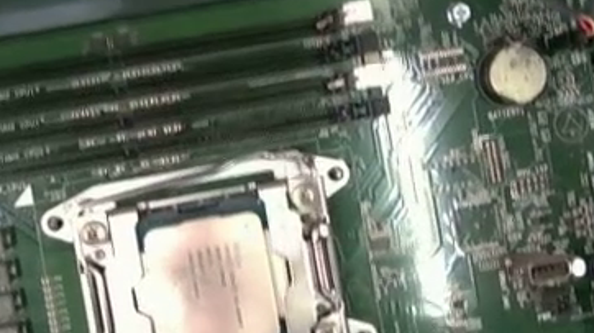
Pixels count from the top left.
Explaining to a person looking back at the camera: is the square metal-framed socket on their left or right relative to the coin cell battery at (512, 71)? Right.
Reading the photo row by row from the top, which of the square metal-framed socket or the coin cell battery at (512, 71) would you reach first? The coin cell battery.
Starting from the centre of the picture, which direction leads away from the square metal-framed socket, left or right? Right.
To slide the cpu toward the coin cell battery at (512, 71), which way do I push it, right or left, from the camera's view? Right.
